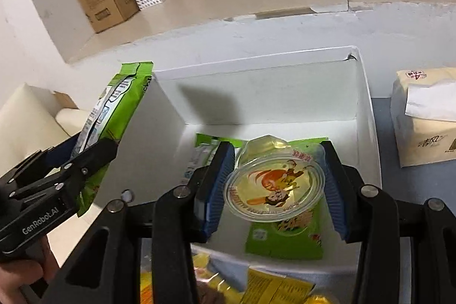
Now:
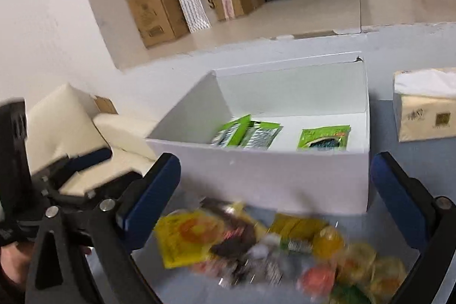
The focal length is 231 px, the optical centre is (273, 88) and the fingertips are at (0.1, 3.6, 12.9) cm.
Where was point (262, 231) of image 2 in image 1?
[233, 302]
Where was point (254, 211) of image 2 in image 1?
[221, 265]
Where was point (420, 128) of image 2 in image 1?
[431, 153]
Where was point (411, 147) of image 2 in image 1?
[414, 174]
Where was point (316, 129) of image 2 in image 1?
[288, 143]
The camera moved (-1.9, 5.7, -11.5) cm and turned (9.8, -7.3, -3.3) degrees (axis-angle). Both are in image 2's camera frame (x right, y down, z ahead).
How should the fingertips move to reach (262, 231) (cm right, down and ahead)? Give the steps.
In image 1: (233, 302)
Lens distortion: too large to triangulate
Depth by eye ≈ 22.8 cm
Right of the camera ≈ -1.3 cm
Down from the camera ≈ 16.3 cm
Offset = (right, down, depth) - fingertips = (-1.3, 16.3, 22.8) - (0.1, 3.6, 12.9) = (-1.4, 12.7, 9.9) cm
Between the fingers? no
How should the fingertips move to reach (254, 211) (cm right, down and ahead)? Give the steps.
In image 1: (221, 265)
Lens distortion: too large to triangulate
Depth by eye ≈ 28.0 cm
Right of the camera ≈ -2.6 cm
Down from the camera ≈ 16.6 cm
Offset = (right, down, depth) - fingertips = (-2.6, 16.6, 28.0) - (0.1, 3.6, 12.9) = (-2.7, 13.0, 15.1) cm
Between the fingers? no
